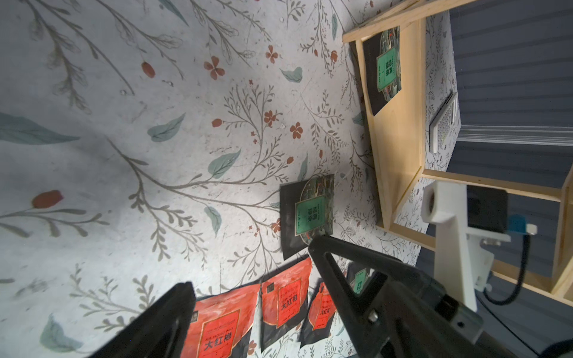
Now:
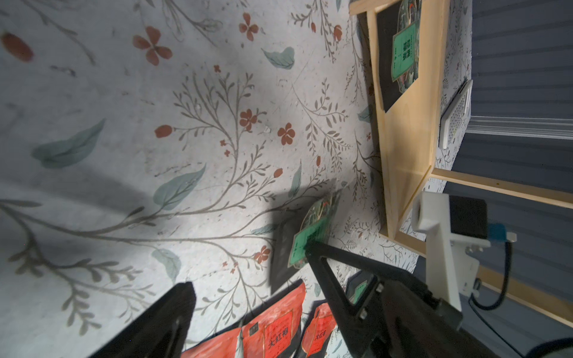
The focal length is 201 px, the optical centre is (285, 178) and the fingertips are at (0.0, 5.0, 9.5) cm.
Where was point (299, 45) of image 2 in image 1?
[306, 65]
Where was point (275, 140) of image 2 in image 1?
[288, 134]
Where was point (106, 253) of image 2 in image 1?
[178, 203]
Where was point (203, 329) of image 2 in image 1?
[233, 278]
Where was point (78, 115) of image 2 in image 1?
[172, 109]
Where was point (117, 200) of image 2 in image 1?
[187, 166]
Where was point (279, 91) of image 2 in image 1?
[291, 98]
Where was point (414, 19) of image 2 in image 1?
[394, 45]
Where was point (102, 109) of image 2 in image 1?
[184, 107]
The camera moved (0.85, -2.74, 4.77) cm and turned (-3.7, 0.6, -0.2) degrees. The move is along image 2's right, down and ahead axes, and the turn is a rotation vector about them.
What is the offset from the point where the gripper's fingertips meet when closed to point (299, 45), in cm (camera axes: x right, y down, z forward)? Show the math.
Match in image 1: (306, 65)
Lens distortion: small
Corrected for the turn = (306, 65) rotated by (3.7, -0.6, 0.2) degrees = (305, 47)
Parallax in x = 305 - 299 = 6 px, too small to triangulate
Estimated depth: about 14.8 cm
Right of the camera: about 1.0 cm
Down from the camera: about -9.2 cm
Offset = (right, down, depth) - fingertips = (1.0, -9.2, 14.8) - (0.0, 5.0, 9.5) = (1.0, -14.2, 5.3) cm
Would the fingertips close on that exact spot? no
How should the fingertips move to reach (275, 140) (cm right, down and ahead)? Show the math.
Match in image 1: (288, 134)
Lens distortion: small, but non-square pixels can throw off triangulation
Estimated depth: about 15.3 cm
Right of the camera: about -0.8 cm
Down from the camera: about -2.7 cm
Offset = (right, down, depth) - fingertips = (-0.8, -2.7, 15.3) - (0.0, 5.0, 9.5) = (-0.8, -7.7, 5.8) cm
Would the fingertips close on that exact spot? no
